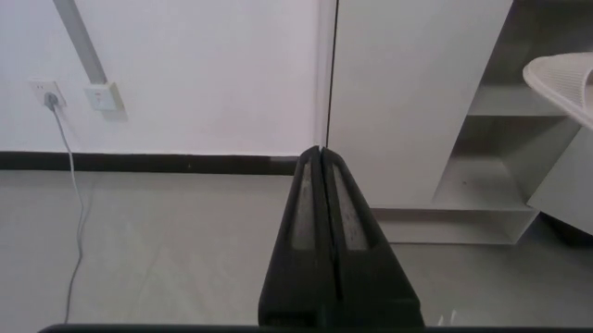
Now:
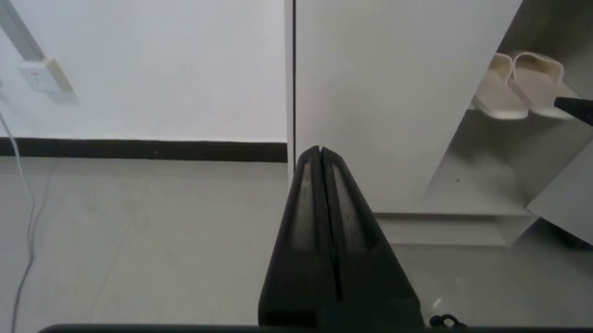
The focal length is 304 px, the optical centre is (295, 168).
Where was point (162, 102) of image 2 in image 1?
[202, 119]
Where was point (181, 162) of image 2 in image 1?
[212, 174]
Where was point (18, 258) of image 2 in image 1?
[69, 257]
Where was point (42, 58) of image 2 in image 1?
[105, 82]
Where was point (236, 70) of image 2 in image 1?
[269, 92]
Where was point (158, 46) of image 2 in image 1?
[205, 71]
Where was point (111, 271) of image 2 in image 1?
[154, 268]
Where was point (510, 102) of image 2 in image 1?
[503, 108]
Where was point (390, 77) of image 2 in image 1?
[407, 86]
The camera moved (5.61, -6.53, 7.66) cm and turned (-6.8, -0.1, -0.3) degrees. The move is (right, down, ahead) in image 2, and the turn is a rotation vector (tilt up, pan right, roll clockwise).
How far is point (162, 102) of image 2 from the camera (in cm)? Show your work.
In image 1: (202, 119)
Lens distortion: small
With the camera's turn undone = (202, 119) rotated by (6.8, 0.1, 0.3) degrees = (200, 81)
Parallax in x = 200 - 162 = 38 px
Pixels from centre = 200 - 295 = -95 px
Depth = (focal length · move right - pixels from centre · move ahead) / parallax = (304 · 5.61 - (-95) · 7.66) / 38 = (1705.44 - (-727.7)) / 38 = 2433.14 / 38 = 64.0 cm
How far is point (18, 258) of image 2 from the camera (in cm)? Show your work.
In image 1: (69, 257)
Lens distortion: small
With the camera's turn undone = (69, 257) rotated by (6.8, 0.1, 0.3) degrees = (75, 218)
Parallax in x = 75 - 18 = 57 px
Pixels from centre = 75 - 295 = -220 px
Depth = (focal length · move right - pixels from centre · move ahead) / parallax = (304 · 5.61 - (-220) · 7.66) / 57 = (1705.44 - (-1685.2)) / 57 = 3390.64 / 57 = 59.5 cm
